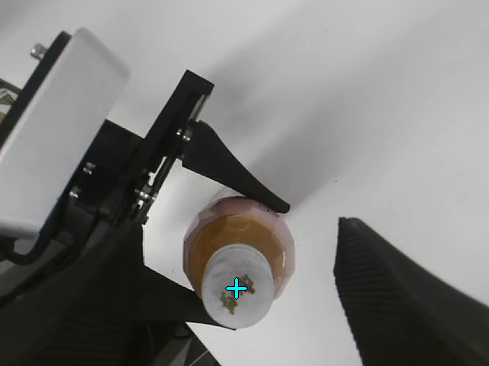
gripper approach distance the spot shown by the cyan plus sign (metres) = 0.016
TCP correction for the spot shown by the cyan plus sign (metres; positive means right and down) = (-0.002, 0.031)
